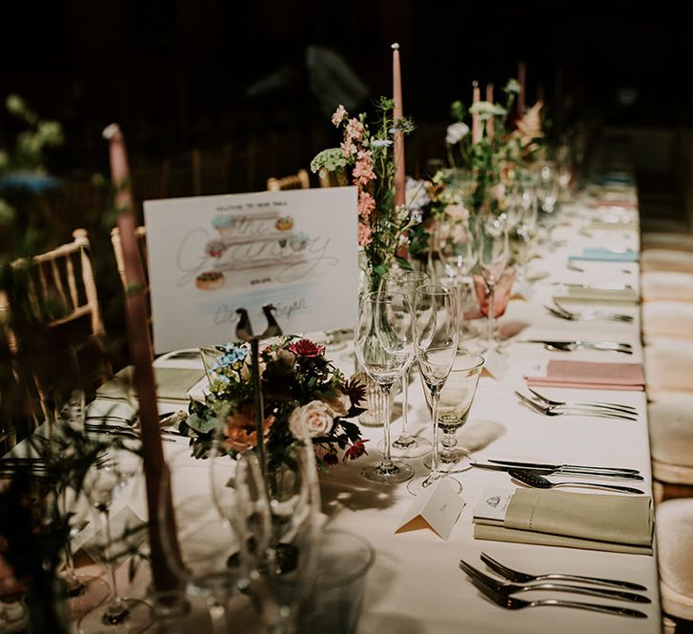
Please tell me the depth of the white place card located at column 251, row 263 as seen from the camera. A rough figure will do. About 1.11 m
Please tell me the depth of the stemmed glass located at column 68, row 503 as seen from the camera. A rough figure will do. About 1.11 m
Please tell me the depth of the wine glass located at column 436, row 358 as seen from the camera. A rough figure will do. About 1.31 m
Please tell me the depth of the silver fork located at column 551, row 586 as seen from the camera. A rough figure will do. About 1.08 m
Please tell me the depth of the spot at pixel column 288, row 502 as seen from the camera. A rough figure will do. About 1.02 m
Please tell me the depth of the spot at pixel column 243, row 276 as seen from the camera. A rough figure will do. About 1.11 m
